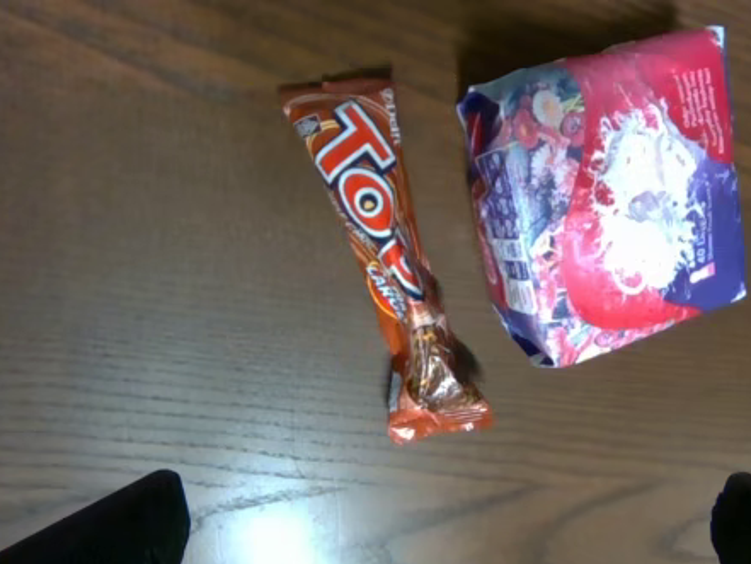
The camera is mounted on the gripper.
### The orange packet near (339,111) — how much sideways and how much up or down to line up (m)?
0.046 m left, 0.044 m up

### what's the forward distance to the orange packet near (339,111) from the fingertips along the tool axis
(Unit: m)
0.176 m

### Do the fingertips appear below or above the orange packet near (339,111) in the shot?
below

